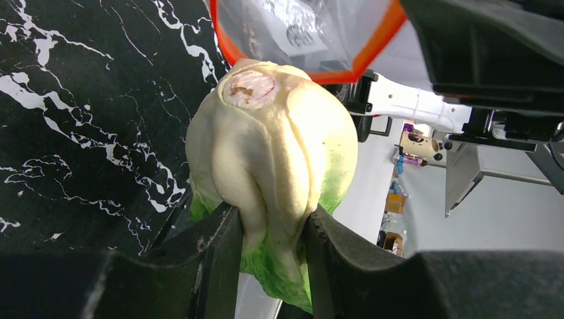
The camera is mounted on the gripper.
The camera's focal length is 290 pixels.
1. Depth estimate for the spot at pixel x=224, y=233, please.
It's 9.4 cm away.
2. The spot at pixel x=182, y=136 to the spot at pixel x=150, y=235, how far?
Best guess: 10.9 cm.
3. I'd like the distance from the camera to the spot at pixel x=150, y=235.
It's about 29.7 cm away.
4. Depth of the spot at pixel x=463, y=60 from the viewer?
Depth: 15.5 cm.
5. Is the spot at pixel x=182, y=136 or the spot at pixel x=324, y=137 the nearer one?
The spot at pixel x=324, y=137 is nearer.
6. From this vantage point, how far off is the spot at pixel x=407, y=214?
Estimated at 251.4 cm.
